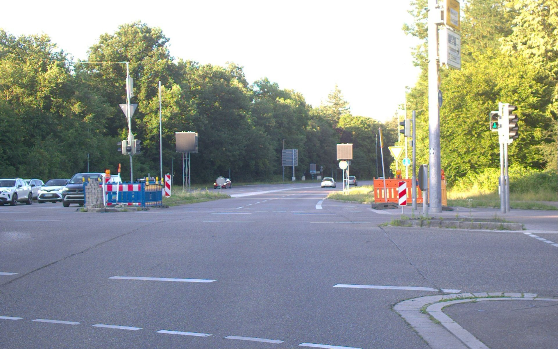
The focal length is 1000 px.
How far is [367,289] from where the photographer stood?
11.8 m

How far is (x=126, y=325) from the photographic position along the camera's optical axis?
9.29 meters

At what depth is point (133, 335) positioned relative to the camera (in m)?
8.76

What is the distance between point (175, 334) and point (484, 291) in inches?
168

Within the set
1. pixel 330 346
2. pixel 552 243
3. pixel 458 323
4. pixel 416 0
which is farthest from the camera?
pixel 416 0

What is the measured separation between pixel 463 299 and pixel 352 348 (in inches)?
132

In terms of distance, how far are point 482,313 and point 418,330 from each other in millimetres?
1332

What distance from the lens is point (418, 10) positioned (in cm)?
7963

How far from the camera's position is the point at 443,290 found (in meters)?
11.6

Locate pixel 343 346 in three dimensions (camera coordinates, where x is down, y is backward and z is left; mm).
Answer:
(1448, -8253, -554)

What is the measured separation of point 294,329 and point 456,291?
3025mm

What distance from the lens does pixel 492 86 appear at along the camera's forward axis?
58685 mm

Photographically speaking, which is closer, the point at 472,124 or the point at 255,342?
the point at 255,342

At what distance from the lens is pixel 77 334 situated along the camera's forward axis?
8.88 meters

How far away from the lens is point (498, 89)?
59.9 meters

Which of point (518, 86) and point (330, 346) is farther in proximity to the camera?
point (518, 86)

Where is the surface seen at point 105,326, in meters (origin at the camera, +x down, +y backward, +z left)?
(1.43, -9.24, 1.60)

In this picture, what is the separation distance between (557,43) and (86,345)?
59473 mm

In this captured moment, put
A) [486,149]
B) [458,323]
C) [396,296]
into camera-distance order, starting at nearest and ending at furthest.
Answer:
[458,323] → [396,296] → [486,149]

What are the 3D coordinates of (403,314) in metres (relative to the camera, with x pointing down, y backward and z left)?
(1.44, -10.11, -1.28)

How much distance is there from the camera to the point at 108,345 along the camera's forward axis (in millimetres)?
8321

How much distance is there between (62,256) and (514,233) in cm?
902

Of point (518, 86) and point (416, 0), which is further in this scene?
point (416, 0)
